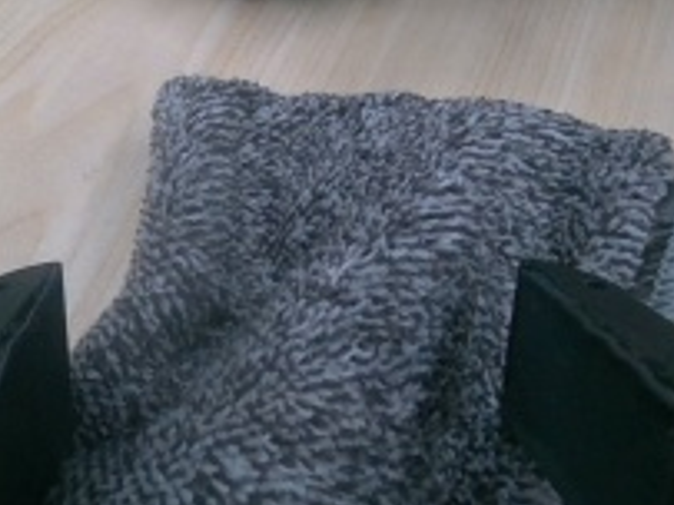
Operator: Who's farther from the camera here, pixel (144, 294) or pixel (639, 181)?
Robot: pixel (639, 181)
Operator: Has pixel (499, 240) got more than 0.3 m of space between it and the camera? Yes or no?
Robot: No.
Operator: Which object, pixel (536, 14) or pixel (78, 380), has more distance to the camera?
Robot: pixel (536, 14)
Operator: If you stretched a string from pixel (78, 380) straight to pixel (499, 240), how long would it be in metres? No need to be exact. Number only.
Robot: 0.06
Operator: camera to pixel (532, 297) distance pls
Answer in metres. No need to be exact. Number only.
Robot: 0.09
